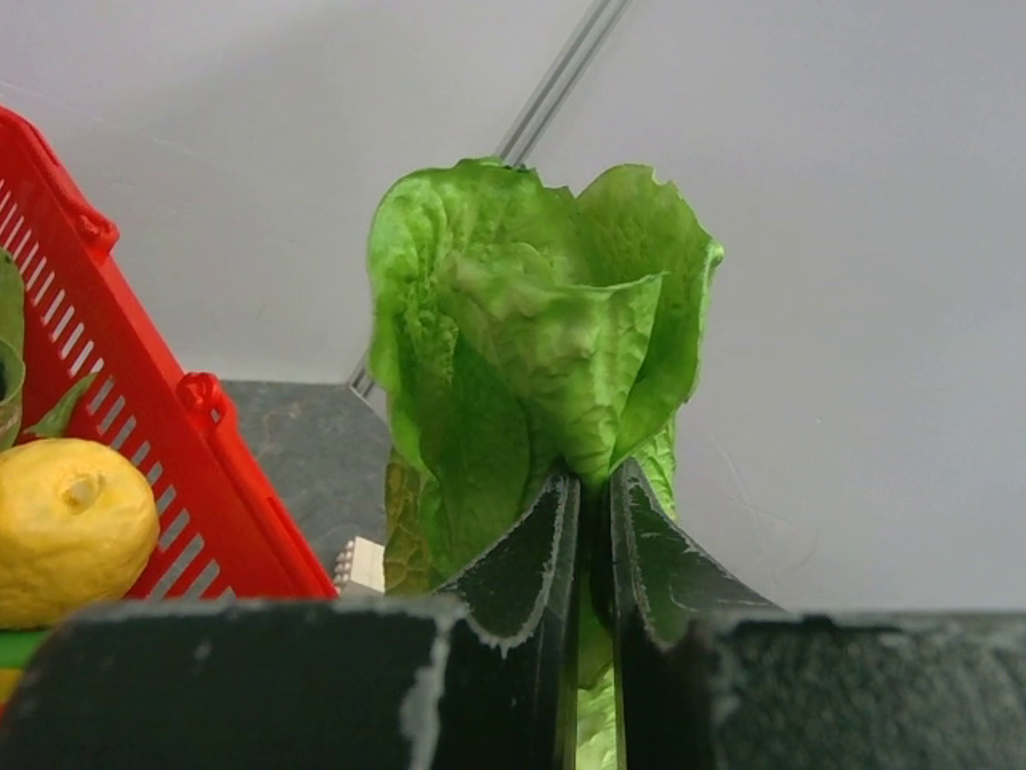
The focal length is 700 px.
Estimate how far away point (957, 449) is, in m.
0.72
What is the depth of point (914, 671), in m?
0.03
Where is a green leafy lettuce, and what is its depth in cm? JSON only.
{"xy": [541, 281], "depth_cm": 12.7}
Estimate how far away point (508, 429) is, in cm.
13.0
